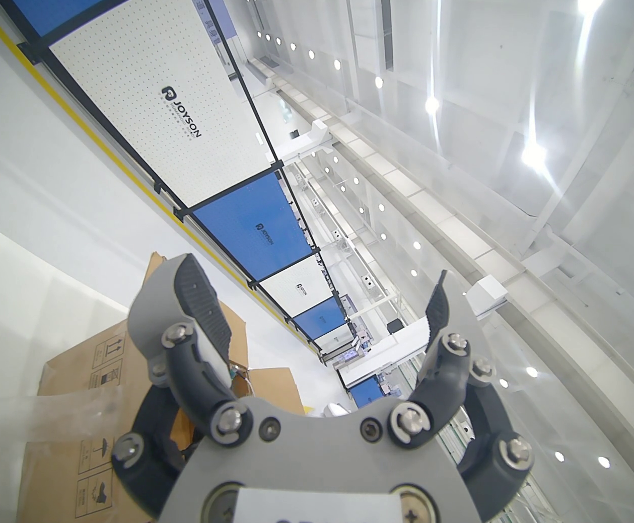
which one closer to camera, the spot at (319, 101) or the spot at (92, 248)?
the spot at (92, 248)

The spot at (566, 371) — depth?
about 4.16 m

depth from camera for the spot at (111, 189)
about 1.60 m

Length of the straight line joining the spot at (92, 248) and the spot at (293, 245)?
about 2.19 m

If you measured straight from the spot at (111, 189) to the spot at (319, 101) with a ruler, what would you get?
about 8.73 m

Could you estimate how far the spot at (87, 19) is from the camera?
about 1.35 m

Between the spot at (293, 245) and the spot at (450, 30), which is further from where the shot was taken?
the spot at (450, 30)

